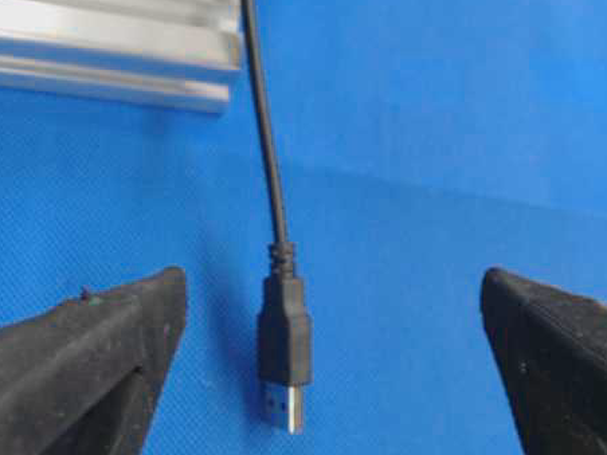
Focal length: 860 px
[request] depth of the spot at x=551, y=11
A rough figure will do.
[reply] Approximately 29 cm
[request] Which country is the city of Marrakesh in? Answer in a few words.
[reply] Morocco
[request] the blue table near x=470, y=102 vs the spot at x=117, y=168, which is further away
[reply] The blue table near x=470, y=102
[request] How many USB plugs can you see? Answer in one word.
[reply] One
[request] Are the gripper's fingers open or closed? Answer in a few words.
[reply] They are open
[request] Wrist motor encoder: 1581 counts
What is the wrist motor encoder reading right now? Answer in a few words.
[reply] 1581 counts
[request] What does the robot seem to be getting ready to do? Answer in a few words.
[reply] Pick up a USB cable
